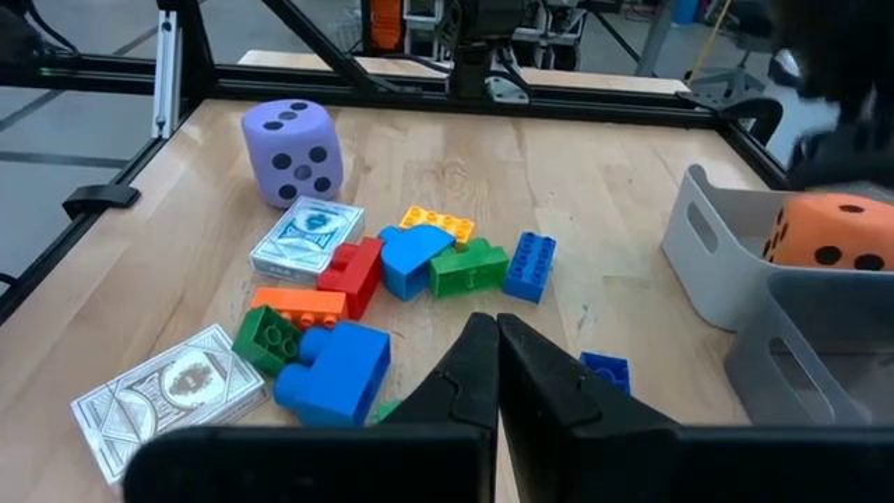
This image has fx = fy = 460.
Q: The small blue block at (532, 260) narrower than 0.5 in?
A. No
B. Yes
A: A. No
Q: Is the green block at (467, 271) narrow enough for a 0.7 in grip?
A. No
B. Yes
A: A. No
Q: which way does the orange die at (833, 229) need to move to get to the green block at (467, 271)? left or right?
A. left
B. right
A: A. left
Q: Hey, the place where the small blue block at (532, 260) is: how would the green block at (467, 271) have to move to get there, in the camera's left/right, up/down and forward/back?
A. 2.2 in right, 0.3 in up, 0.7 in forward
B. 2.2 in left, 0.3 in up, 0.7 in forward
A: A. 2.2 in right, 0.3 in up, 0.7 in forward
